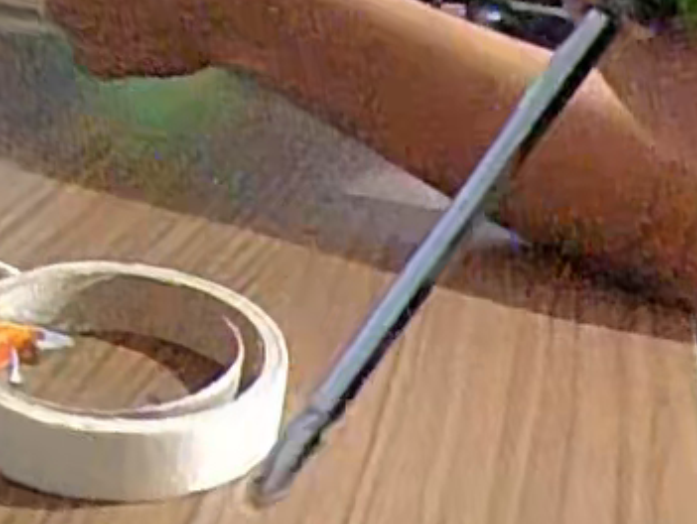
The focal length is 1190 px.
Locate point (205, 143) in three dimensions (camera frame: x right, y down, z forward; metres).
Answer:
(-0.063, -0.052, 0.522)

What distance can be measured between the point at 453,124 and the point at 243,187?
0.367ft

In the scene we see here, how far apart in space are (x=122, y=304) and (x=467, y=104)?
0.169 m

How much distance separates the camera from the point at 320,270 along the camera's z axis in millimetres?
429

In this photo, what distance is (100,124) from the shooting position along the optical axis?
0.543m

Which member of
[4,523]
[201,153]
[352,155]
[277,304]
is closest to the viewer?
[4,523]

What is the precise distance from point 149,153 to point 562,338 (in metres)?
0.224

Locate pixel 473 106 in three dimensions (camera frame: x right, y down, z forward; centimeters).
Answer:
(4.6, -5.8, 45.2)

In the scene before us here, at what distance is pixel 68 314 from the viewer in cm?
34.2

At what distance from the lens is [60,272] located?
13.32 inches

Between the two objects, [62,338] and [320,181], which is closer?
[62,338]

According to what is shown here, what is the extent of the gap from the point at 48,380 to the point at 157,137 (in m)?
0.217

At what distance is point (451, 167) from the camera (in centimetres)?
46.5

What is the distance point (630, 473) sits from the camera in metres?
0.340

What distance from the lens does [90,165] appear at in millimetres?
562

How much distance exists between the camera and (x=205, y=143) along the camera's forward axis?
0.522 meters

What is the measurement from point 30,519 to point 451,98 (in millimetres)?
245

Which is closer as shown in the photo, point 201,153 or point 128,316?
point 128,316

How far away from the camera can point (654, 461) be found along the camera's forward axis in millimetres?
348

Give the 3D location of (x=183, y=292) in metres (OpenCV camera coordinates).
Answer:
(-0.048, 0.009, 0.345)

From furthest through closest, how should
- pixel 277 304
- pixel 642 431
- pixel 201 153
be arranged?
1. pixel 201 153
2. pixel 277 304
3. pixel 642 431

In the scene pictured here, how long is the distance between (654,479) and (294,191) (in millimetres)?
225

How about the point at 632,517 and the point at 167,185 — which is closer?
the point at 632,517
